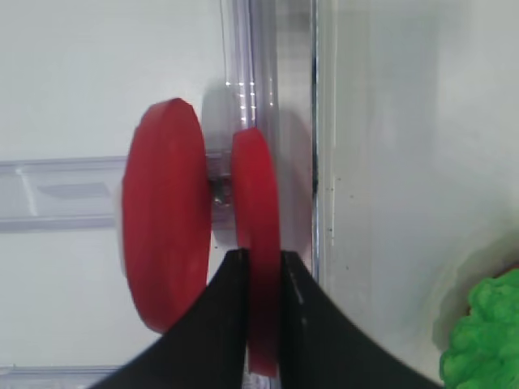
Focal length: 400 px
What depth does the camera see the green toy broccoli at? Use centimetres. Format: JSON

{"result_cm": 17.7}

